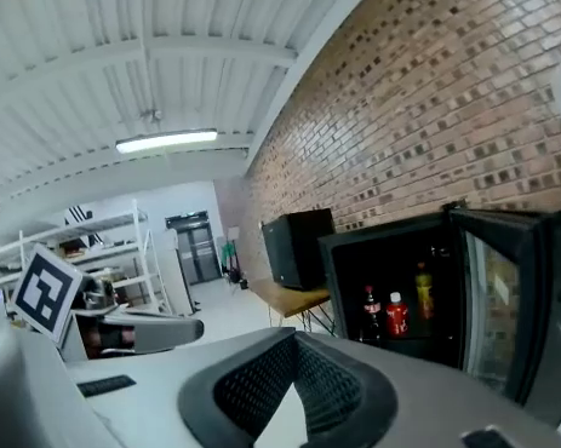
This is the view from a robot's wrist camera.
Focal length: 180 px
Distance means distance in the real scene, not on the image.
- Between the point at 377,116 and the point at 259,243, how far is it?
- About 280.8 cm, straight-line.
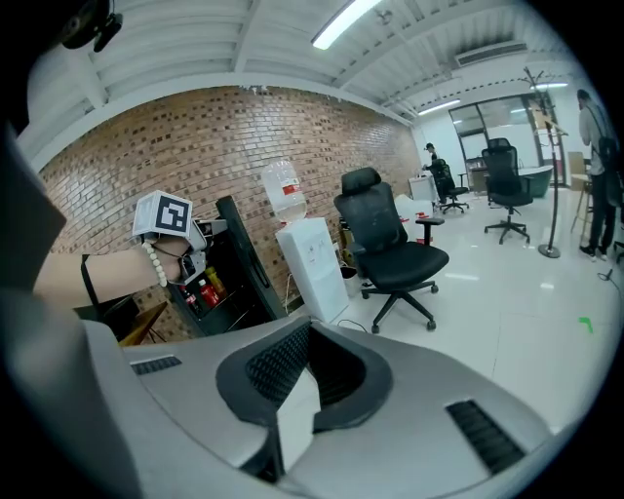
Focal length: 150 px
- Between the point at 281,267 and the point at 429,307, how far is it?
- About 131.9 cm, straight-line.
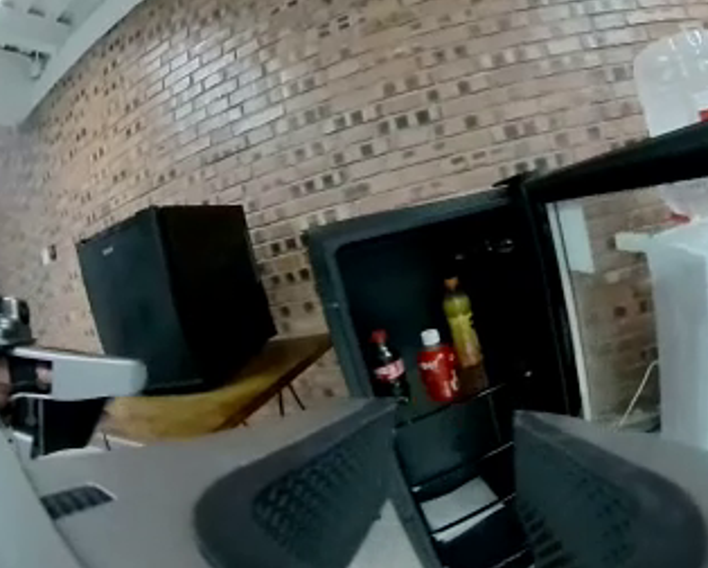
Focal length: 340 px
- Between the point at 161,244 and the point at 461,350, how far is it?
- About 78.8 cm, straight-line.
